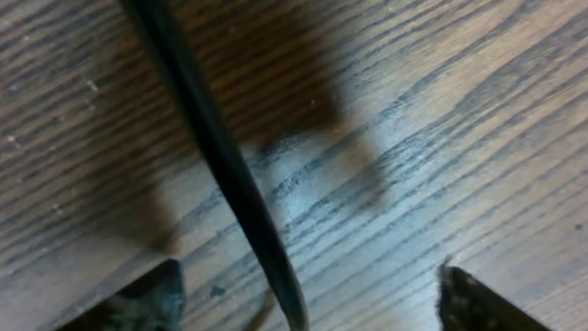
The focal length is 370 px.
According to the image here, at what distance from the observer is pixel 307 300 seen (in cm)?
12.4

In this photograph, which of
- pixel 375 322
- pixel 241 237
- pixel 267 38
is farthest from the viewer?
pixel 375 322

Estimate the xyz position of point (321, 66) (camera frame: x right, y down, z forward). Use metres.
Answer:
(0.007, -0.024, 0.088)

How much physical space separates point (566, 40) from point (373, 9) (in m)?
0.057

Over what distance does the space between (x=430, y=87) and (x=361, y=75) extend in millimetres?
20

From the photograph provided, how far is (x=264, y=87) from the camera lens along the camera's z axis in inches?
3.46

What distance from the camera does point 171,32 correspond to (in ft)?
0.260

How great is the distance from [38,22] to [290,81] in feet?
0.172

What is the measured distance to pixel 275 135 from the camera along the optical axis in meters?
0.094

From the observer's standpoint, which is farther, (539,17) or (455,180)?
(455,180)

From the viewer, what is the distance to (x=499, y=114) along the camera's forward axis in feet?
0.332

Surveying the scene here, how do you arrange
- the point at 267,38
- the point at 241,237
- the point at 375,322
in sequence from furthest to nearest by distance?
the point at 375,322 → the point at 241,237 → the point at 267,38

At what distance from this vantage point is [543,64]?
0.314 ft

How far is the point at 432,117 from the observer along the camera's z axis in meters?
0.098

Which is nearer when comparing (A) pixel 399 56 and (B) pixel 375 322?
(A) pixel 399 56

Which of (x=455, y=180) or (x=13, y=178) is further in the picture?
(x=455, y=180)

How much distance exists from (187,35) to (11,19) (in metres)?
0.033

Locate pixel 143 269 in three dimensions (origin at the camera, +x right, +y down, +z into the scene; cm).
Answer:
(-4.2, 2.9, 10.8)

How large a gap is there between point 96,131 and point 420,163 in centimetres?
8.4

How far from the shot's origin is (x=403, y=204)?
0.111 m

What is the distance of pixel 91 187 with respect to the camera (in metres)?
0.094

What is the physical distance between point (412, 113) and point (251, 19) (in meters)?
0.047

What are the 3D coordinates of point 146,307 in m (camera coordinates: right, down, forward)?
(-0.030, 0.029, 0.078)
